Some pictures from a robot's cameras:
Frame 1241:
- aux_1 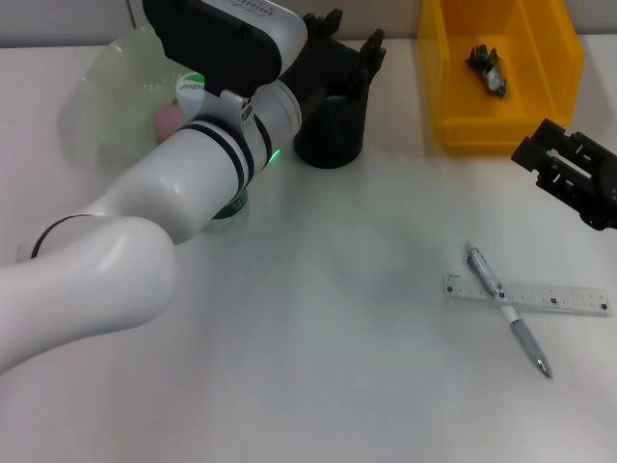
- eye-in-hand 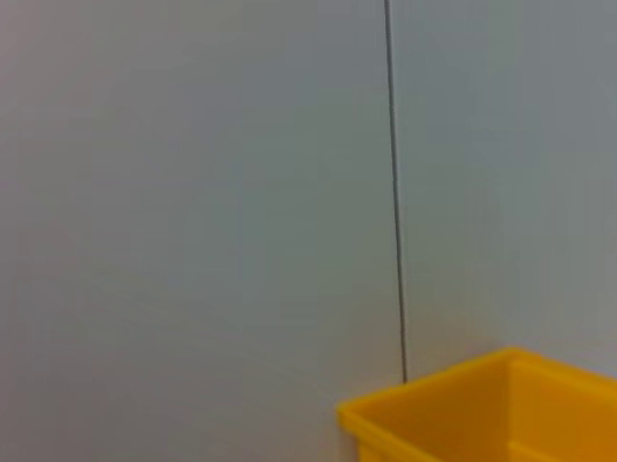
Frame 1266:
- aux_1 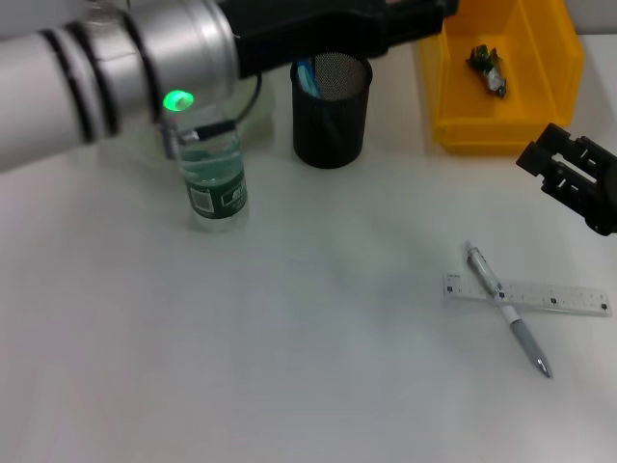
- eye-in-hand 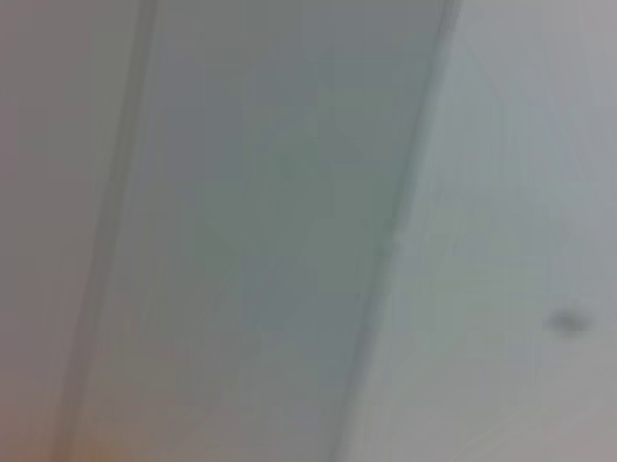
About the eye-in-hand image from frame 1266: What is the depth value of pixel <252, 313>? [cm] about 62.4cm
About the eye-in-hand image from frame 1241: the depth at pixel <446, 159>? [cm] about 42.9cm
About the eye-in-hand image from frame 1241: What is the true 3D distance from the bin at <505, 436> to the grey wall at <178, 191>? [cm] about 26.8cm
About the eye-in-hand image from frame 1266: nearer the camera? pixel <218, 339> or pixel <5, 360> pixel <5, 360>
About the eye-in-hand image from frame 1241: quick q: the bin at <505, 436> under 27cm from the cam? no
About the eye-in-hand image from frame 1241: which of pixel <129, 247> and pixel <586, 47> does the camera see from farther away pixel <586, 47>
